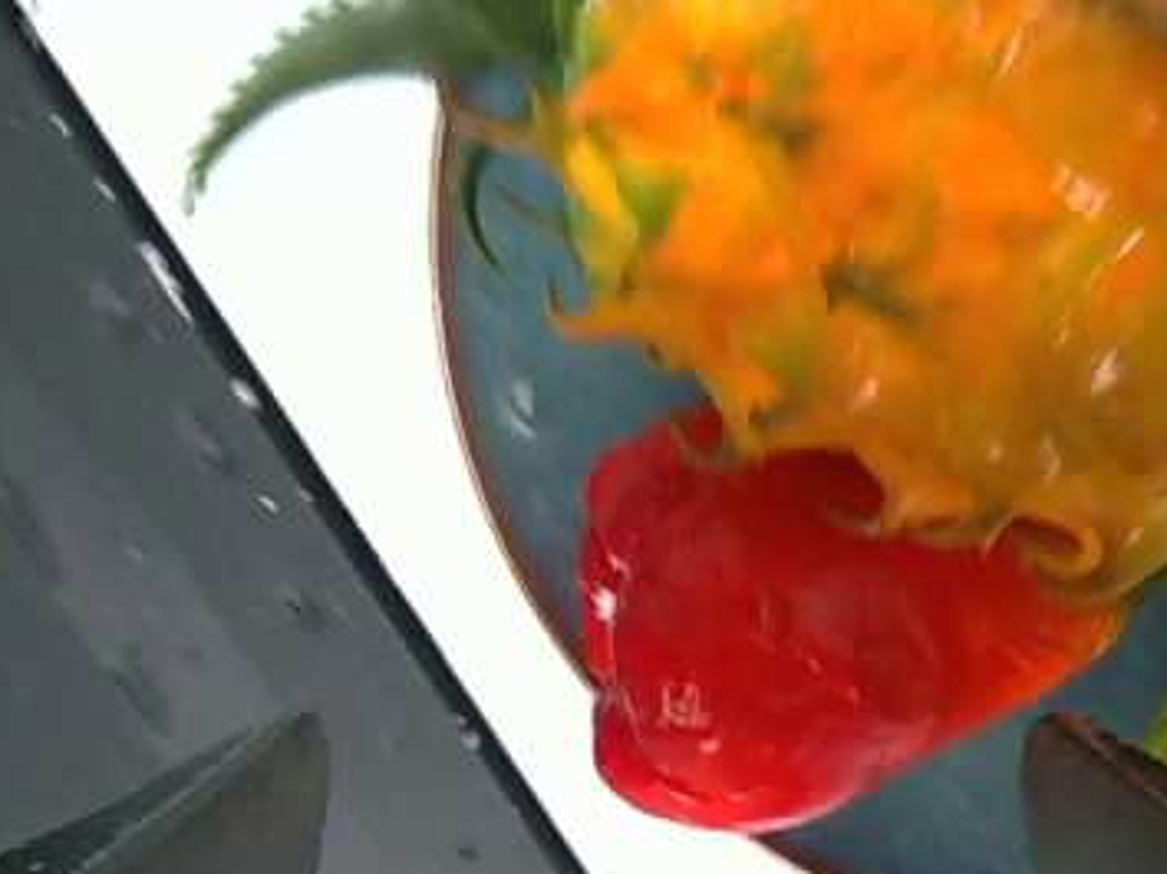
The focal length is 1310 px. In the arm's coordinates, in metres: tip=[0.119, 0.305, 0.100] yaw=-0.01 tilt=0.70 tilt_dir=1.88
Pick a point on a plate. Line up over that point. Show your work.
Plate: at (522, 433)
Going straight down, the gripper lands at: (697, 684)
Error right in the image ≈ -0.038 m
Error up in the image ≈ 0.026 m
Image right, in the arm's axes = (cos(yaw), sin(yaw)) = (cos(-0.01), sin(-0.01)) = (1.000, -0.010)
Image up, in the arm's axes = (-sin(yaw), cos(yaw)) = (0.010, 1.000)
Move = error right × image right + error up × image up = -0.038 × (1.000, -0.010) + 0.026 × (0.010, 1.000) = (-0.038, 0.026) m
Goal = tip + move = (0.119, 0.305) + (-0.038, 0.026) = (0.081, 0.331) m
Distance to move = √((-0.038)² + 0.026²) = 0.046 m
Lined up before moving (within 0.02 m)? 0.046 ≥ 0.02, so no
